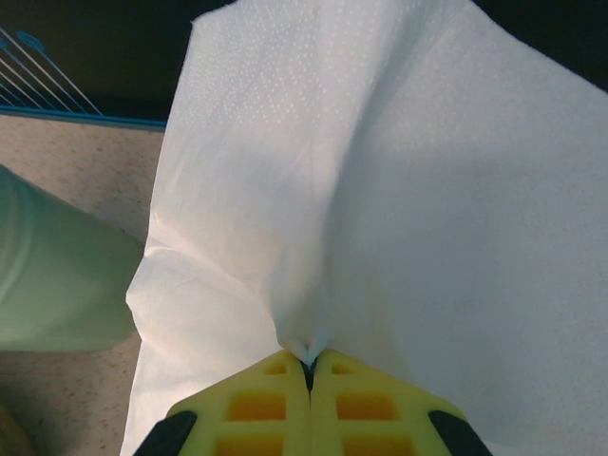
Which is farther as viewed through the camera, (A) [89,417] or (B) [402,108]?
(A) [89,417]

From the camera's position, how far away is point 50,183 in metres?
0.362

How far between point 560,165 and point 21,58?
424 mm

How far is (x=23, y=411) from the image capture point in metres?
0.296

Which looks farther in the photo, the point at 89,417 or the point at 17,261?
the point at 89,417

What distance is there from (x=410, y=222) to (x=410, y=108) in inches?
2.03

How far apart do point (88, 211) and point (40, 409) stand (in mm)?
170

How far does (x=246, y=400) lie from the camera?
0.232 ft

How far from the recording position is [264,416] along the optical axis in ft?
0.237

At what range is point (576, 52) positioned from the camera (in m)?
0.224

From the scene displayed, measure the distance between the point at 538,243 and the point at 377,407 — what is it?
5.48 inches

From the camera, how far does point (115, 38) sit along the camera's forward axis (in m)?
0.286

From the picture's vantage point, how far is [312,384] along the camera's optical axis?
0.073 meters

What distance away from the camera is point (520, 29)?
0.710 feet

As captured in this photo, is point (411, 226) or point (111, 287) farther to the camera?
point (111, 287)

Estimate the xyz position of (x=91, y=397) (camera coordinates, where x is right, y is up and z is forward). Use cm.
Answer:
(-17.1, -13.2, 29.4)

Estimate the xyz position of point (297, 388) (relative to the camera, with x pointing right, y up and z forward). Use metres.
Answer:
(-0.001, -0.030, 0.071)

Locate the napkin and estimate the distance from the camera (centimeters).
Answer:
(380,189), 16.4 centimeters
